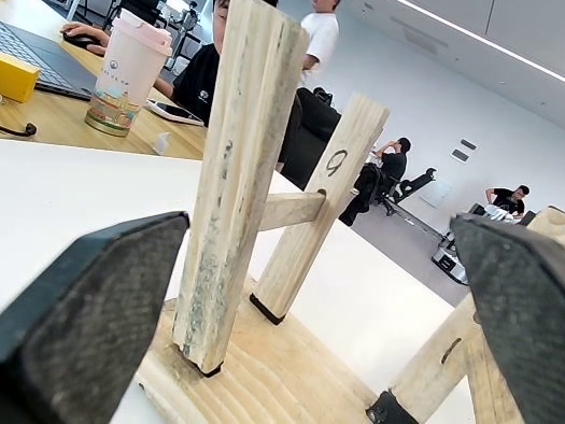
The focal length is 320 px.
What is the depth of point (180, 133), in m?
0.689
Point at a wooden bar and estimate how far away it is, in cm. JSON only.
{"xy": [297, 208], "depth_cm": 23.4}
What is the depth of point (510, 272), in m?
0.070
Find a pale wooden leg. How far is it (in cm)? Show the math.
Location: (362, 122)
Edge pixels: (265, 315), (373, 102)
Span in the image = sqrt((373 - 265)^2 + (315 - 102)^2) = 239 px
Real span ≈ 20.8 cm
Distance from the camera = focal length * real span / span in the image = 320 * 20.8 / 239 = 27.8 cm
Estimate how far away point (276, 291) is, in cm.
29.2
